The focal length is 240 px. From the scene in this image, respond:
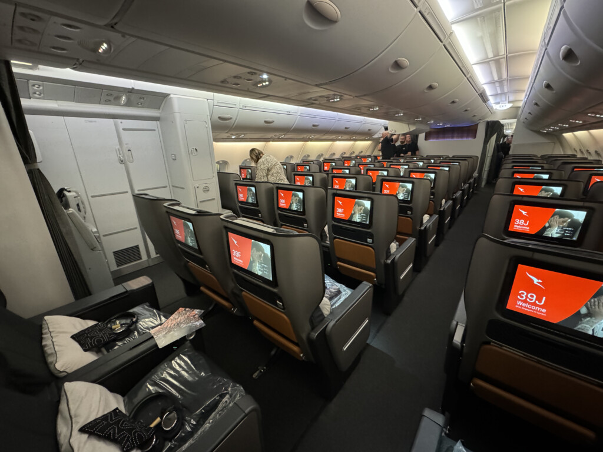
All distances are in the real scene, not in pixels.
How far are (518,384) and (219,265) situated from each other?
1914 mm

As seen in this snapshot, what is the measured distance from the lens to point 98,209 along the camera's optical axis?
372cm

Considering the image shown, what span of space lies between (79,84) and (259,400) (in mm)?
4346

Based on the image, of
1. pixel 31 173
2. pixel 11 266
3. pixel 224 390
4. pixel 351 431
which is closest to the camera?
pixel 224 390

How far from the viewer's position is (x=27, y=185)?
1.96m

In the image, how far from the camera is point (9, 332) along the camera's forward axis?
1.12 meters

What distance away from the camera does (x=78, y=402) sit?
95 cm

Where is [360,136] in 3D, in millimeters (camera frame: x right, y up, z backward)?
(3110, 4735, -12500)

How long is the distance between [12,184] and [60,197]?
111cm

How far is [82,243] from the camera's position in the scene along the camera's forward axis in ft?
8.24

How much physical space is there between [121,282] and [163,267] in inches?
24.3

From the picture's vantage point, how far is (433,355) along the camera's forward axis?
2072mm

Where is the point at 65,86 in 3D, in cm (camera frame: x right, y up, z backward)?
(-307, 182, -307)

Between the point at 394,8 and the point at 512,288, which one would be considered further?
the point at 394,8

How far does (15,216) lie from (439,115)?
353 inches

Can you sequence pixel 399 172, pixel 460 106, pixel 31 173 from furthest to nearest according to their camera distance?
1. pixel 460 106
2. pixel 399 172
3. pixel 31 173

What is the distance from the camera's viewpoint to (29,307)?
195 centimetres

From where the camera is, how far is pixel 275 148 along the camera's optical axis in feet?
31.7

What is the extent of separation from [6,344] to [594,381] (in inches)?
96.2

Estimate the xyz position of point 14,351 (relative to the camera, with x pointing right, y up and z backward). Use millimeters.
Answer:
(-1287, -564, -1056)

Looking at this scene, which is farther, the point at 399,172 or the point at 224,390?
the point at 399,172

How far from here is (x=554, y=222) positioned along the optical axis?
6.25 ft
